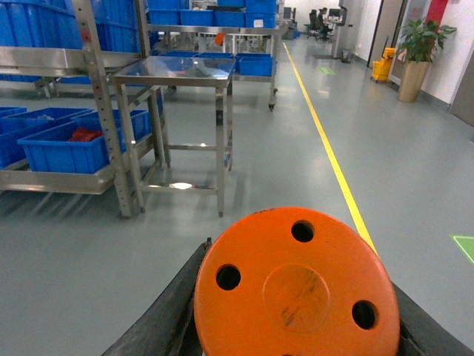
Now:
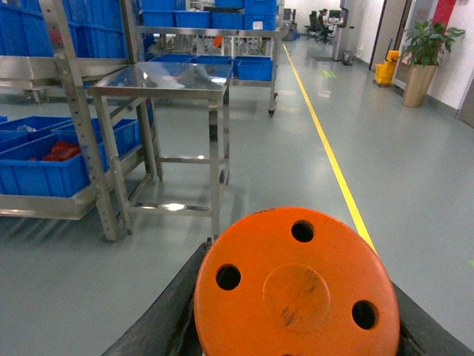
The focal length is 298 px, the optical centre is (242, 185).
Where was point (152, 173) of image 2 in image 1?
[161, 160]
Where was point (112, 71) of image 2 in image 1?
[128, 64]
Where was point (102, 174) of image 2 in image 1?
[120, 155]
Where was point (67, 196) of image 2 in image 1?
[90, 172]
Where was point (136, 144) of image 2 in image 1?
[146, 133]
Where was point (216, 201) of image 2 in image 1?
[221, 181]
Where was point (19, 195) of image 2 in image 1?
[48, 172]
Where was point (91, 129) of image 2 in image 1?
[111, 114]
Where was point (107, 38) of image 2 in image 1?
[123, 34]
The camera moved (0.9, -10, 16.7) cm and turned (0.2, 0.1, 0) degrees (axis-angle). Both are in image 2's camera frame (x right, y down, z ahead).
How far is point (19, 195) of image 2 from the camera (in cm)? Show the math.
In image 1: (48, 172)
Lens distortion: small
Without the rotation = (48, 172) rotated by (-0.2, -0.1, 0) degrees = (47, 173)
Disparity in x = 47 - 19 = 28 px
Pixels from centre = 47 - 242 = -195 px
Depth = (focal length × move right - pixels from centre × move ahead) / disparity = (298 × 0.9 - (-195) × 16.7) / 28 = (268.2 - (-3256.5)) / 28 = 3524.7 / 28 = 125.9 cm
